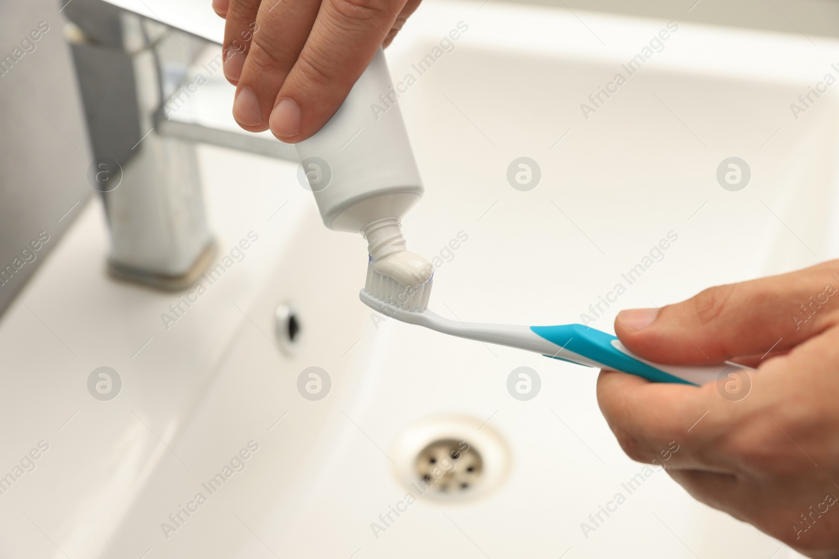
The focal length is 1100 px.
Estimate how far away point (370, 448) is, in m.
0.57
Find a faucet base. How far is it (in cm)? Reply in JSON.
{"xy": [165, 279], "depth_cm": 52.9}
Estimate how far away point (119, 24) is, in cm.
45.1
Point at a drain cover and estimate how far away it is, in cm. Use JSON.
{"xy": [451, 458], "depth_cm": 57.5}
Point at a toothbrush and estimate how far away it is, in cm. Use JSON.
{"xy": [527, 335], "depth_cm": 41.5}
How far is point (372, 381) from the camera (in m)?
0.61
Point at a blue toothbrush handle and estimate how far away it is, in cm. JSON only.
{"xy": [623, 356], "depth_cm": 40.7}
